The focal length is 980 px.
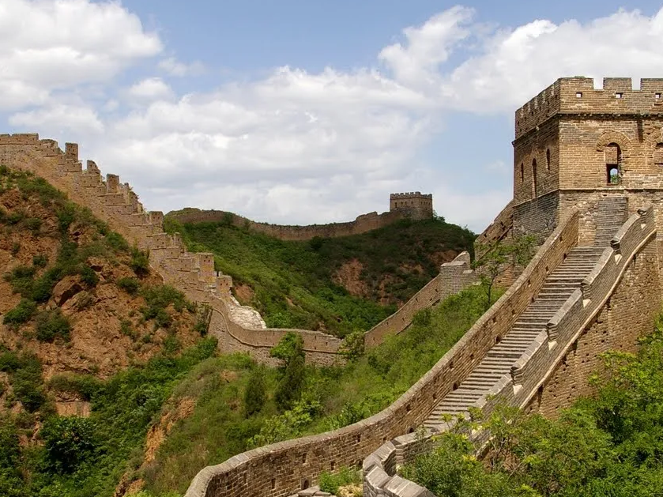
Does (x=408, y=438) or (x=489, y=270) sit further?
(x=489, y=270)

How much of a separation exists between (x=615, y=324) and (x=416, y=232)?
42.7 metres

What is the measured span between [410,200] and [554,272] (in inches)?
1782

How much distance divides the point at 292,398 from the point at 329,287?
3072 centimetres

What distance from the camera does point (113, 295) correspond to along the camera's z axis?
35.7 meters

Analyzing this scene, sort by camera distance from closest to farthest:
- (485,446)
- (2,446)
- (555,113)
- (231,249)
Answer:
(485,446) → (555,113) → (2,446) → (231,249)

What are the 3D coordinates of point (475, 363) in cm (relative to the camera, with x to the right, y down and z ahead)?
(299, 239, 2050)

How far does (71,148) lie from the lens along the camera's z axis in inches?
1522

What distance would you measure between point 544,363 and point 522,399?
1.02 metres

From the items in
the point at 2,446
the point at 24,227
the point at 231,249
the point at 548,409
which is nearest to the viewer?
the point at 548,409

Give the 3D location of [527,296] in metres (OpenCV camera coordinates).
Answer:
(4.32, 1.07, 21.80)

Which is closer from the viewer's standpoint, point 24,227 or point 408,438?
point 408,438

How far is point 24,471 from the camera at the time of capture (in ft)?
103

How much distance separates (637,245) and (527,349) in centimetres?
417

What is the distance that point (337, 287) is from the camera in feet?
186

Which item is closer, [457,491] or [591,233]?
[457,491]

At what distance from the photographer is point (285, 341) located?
29584 mm

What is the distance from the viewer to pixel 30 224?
37.3 m

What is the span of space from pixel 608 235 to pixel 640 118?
2.82 m

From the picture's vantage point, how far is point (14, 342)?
3485 cm

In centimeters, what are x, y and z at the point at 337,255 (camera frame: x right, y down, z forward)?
(32, 45, 6021)

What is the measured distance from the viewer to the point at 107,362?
34.5 meters

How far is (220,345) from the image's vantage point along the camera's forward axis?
33759 millimetres
